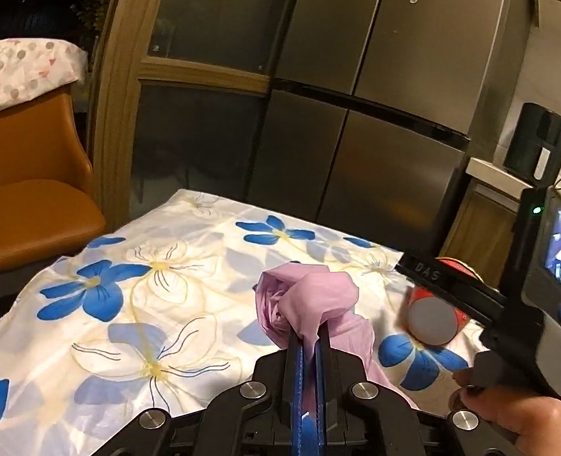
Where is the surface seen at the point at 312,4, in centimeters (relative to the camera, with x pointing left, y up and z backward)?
(-9.1, 77.4, -91.5)

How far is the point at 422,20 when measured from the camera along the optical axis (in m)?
0.685

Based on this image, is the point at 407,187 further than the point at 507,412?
Yes

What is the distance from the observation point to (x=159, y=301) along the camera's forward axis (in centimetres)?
23.3

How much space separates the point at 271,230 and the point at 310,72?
0.777 meters

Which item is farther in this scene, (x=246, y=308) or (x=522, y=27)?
(x=522, y=27)

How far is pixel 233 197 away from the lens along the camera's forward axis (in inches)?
53.39

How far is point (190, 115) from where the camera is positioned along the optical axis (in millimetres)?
1021

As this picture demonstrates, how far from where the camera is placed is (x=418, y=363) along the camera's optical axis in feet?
0.774

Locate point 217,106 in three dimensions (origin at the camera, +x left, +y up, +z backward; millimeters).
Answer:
(230, 432, -1074)

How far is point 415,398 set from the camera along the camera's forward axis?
0.651ft

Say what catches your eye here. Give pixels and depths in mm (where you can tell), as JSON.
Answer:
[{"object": "floral tablecloth", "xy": [128, 315], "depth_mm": 209}, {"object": "orange chair", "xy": [17, 188]}, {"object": "crumpled purple plastic bag", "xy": [308, 301], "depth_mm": 112}, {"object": "cup", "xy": [435, 317], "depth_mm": 249}, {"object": "steel fridge", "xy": [366, 98], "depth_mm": 856}]

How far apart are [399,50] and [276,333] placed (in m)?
0.890

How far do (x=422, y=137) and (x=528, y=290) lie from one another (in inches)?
29.45

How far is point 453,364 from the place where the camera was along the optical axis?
9.37 inches

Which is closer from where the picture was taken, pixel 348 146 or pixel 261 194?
pixel 348 146

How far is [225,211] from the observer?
432 mm

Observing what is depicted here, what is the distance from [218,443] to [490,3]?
3.166 feet
